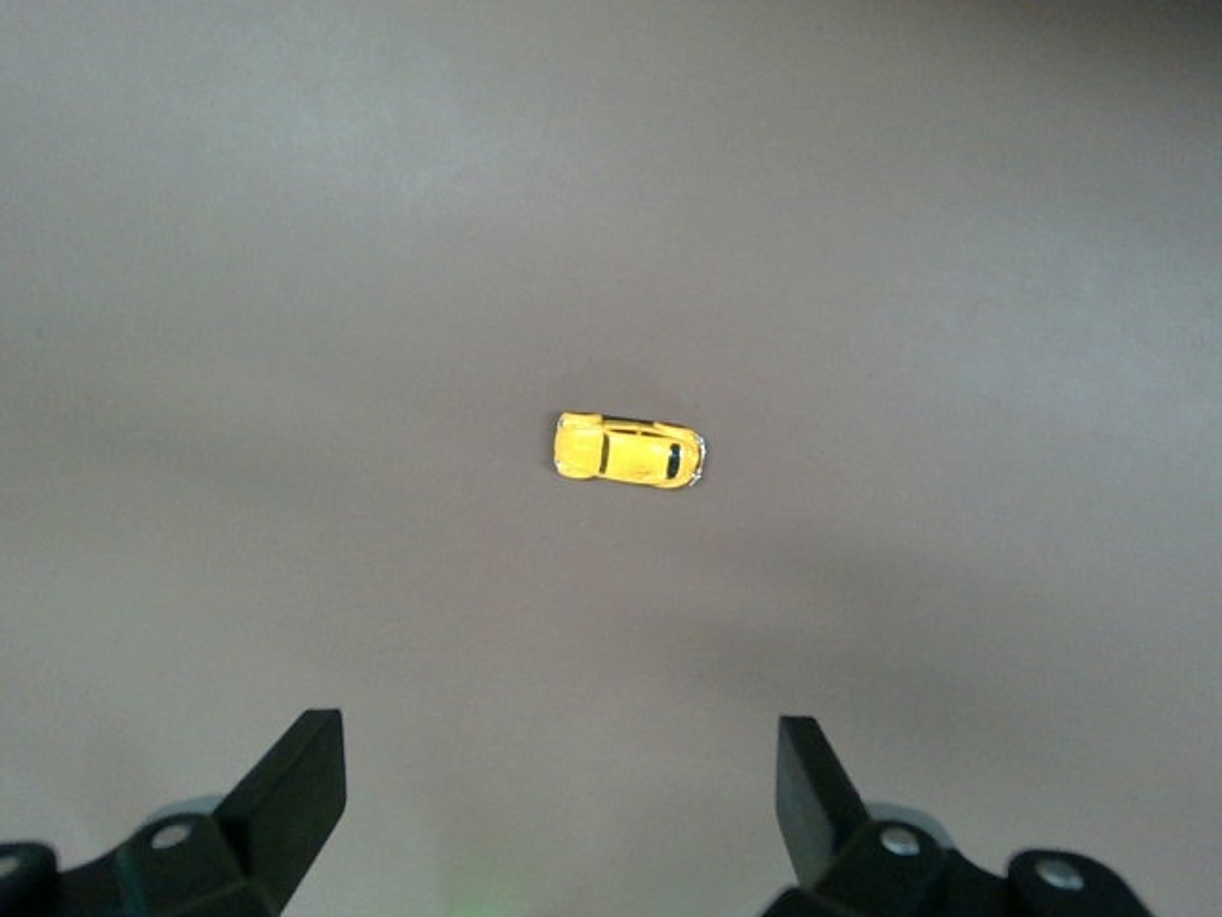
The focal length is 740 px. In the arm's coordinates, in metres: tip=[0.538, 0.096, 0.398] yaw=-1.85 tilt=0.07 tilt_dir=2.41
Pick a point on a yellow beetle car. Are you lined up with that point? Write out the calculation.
Yellow beetle car: pixel (652, 453)
Where the gripper would land: (610, 455)
Error right in the picture ≈ 0.029 m
Error up in the picture ≈ 0.001 m
Picture right, in the arm's axes = (cos(yaw), sin(yaw)) = (cos(-1.85), sin(-1.85)) = (-0.276, -0.961)
Picture up, in the arm's axes = (-sin(yaw), cos(yaw)) = (0.961, -0.276)
Move = error right × picture right + error up × picture up = 0.029 × (-0.276, -0.961) + 0.001 × (0.961, -0.276) = (-0.007, -0.028) m
Target = tip + move = (0.538, 0.096) + (-0.007, -0.028) = (0.531, 0.068) m
Distance to move = √((-0.007)² + (-0.028)²) = 0.029 m
Lined up (within 0.02 m)? 0.029 ≥ 0.02, so no
